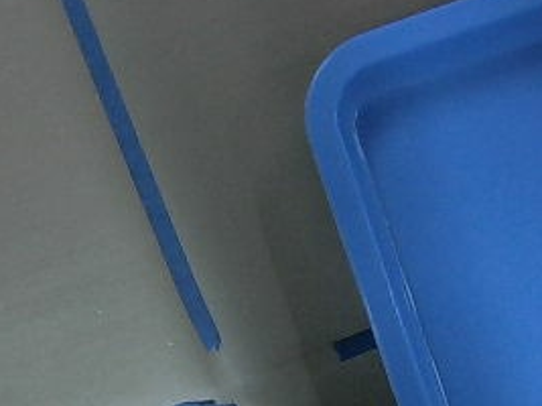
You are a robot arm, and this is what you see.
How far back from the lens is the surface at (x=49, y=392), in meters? Approx. 0.452 m.
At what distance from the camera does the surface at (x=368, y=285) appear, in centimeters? Approx. 41.6 cm.
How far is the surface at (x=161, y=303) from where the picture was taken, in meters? Approx. 0.453 m.
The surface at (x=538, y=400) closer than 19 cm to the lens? No.
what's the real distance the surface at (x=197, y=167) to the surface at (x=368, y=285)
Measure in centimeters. Approx. 10.2 cm.
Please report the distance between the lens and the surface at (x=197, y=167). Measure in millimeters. Approx. 454 mm.
